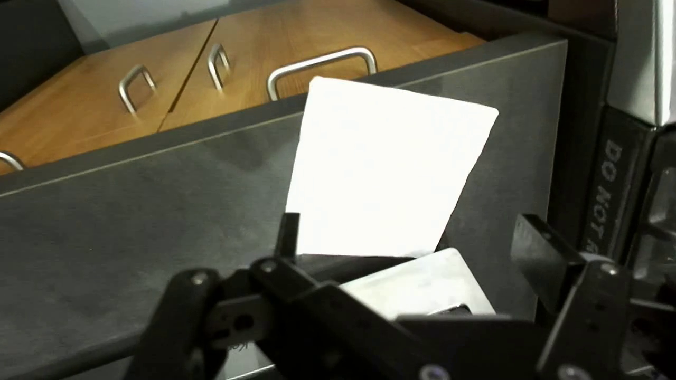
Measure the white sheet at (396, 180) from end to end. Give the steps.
Physical size ≈ 14.5 cm
Opposite edges: (294, 161), (460, 192)
Size in pixels = √((460 - 294)² + (192 - 161)²) = 169 px
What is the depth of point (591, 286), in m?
0.10
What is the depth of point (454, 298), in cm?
29.7
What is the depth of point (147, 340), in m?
0.09
